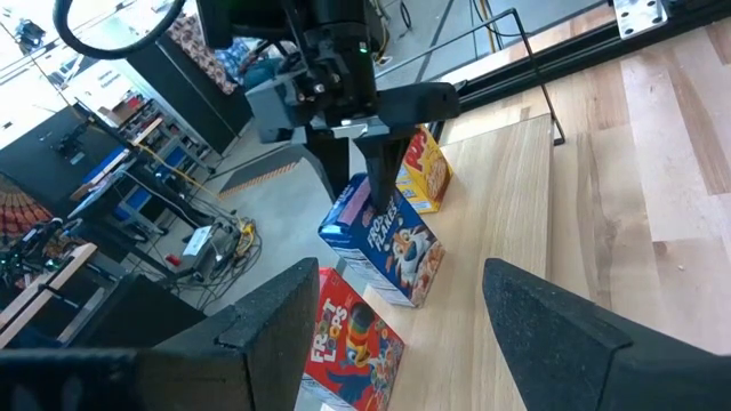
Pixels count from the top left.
(1) Need depth of the blue box at (382, 244) from the camera. Report lengths in feet. Answer in JSON.
Solution: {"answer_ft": 1.1}
(2) Need depth of the shelf board at (503, 194) from the camera. Report lengths in feet. Answer in JSON.
Solution: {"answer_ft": 1.3}
(3) Need depth of the point at (162, 123) from the camera. Report lengths in feet. Answer in JSON.
Solution: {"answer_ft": 15.6}
(4) Need depth of the point at (89, 172) from the camera. Report lengths in feet. Answer in JSON.
Solution: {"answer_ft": 8.5}
(5) Need depth of the point at (270, 101) from the camera. Report lengths in feet. Answer in JSON.
Solution: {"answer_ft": 0.8}
(6) Need depth of the point at (401, 87) from the camera. Report lengths in feet. Answer in JSON.
Solution: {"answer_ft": 0.8}
(7) For this photo, is the point at (319, 208) or the point at (268, 195) closer to the camera? Answer in JSON.
Solution: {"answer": "point at (319, 208)"}
(8) please estimate depth for the point at (71, 265)
Report lengths in feet. Answer in JSON.
Solution: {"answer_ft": 6.8}
